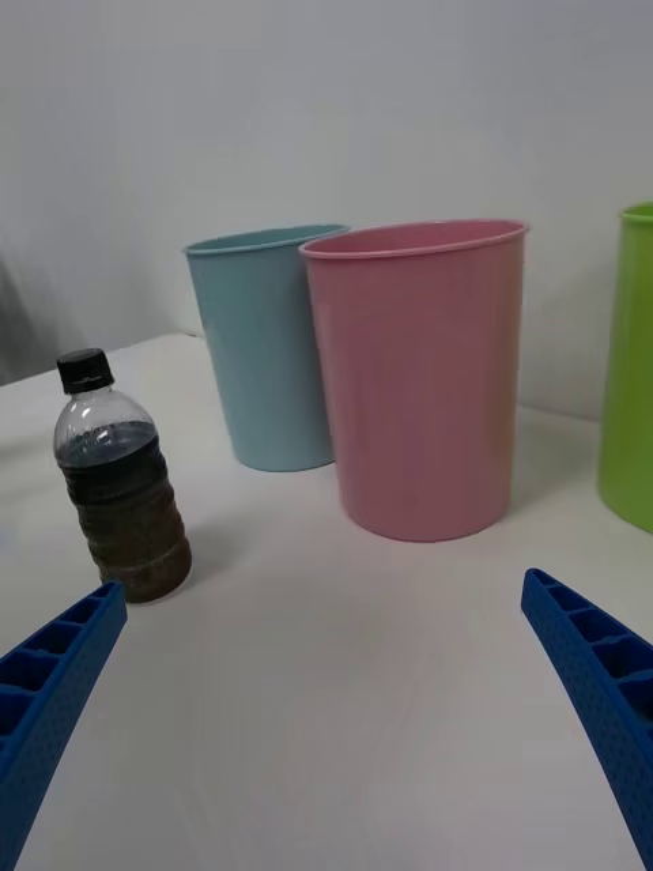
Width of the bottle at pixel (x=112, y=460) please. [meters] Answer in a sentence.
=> The bottle at pixel (x=112, y=460) measures 0.066 m across.
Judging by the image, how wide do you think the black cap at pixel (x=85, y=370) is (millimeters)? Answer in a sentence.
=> The black cap at pixel (x=85, y=370) is roughly 29 mm across.
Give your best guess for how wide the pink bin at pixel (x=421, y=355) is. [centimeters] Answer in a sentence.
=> For the pink bin at pixel (x=421, y=355), the width is 13.8 cm.
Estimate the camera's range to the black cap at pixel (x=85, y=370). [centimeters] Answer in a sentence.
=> The camera sees the black cap at pixel (x=85, y=370) at a depth of 33.4 cm.
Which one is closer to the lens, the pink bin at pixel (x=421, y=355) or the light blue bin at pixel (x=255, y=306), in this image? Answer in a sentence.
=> Comparing the pink bin at pixel (x=421, y=355) and the light blue bin at pixel (x=255, y=306), the smaller distance from the camera belongs to the pink bin.
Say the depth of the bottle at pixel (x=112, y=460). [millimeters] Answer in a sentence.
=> Relative to the camera, the bottle at pixel (x=112, y=460) sits at a depth of 342 mm.
